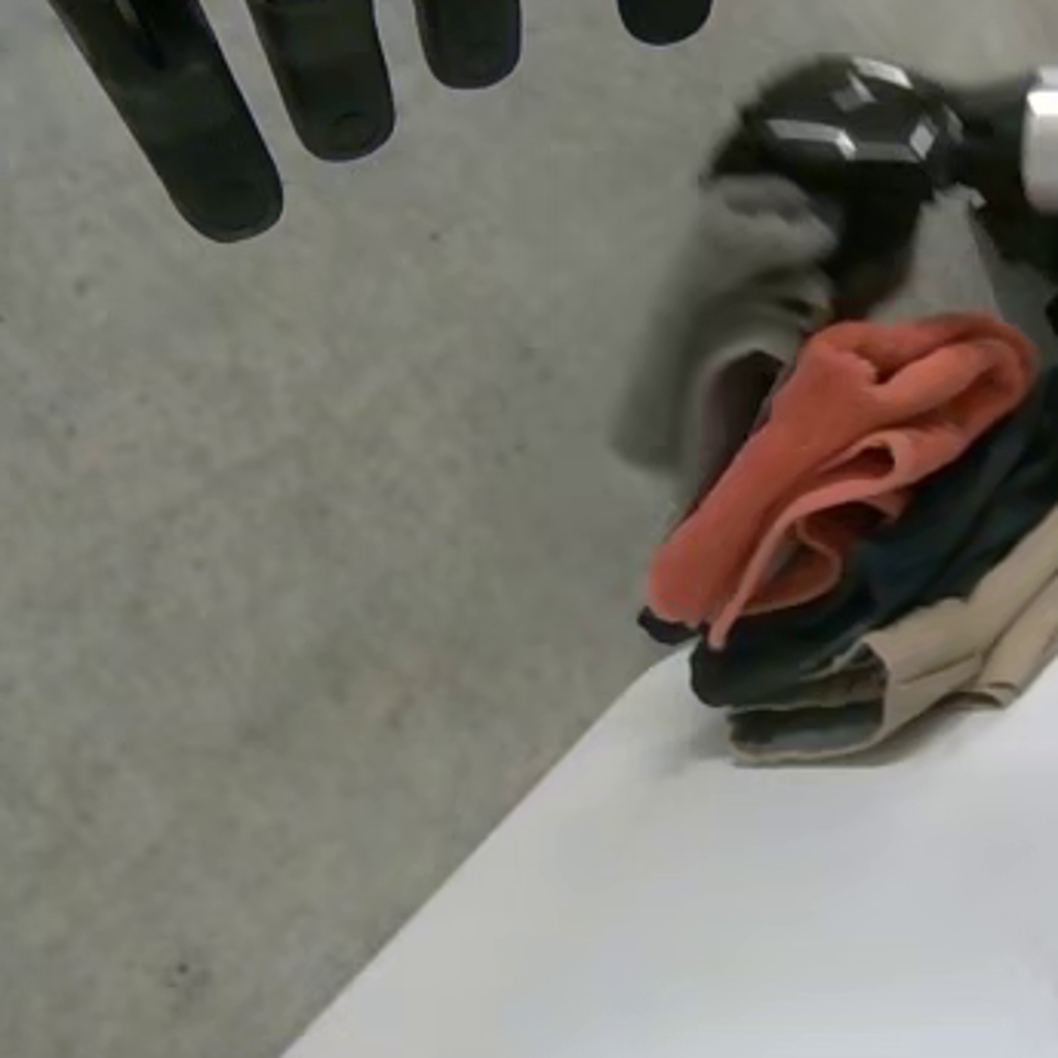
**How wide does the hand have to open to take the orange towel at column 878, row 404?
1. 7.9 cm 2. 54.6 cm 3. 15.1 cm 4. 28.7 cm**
1

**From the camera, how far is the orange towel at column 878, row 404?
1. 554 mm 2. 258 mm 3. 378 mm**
1

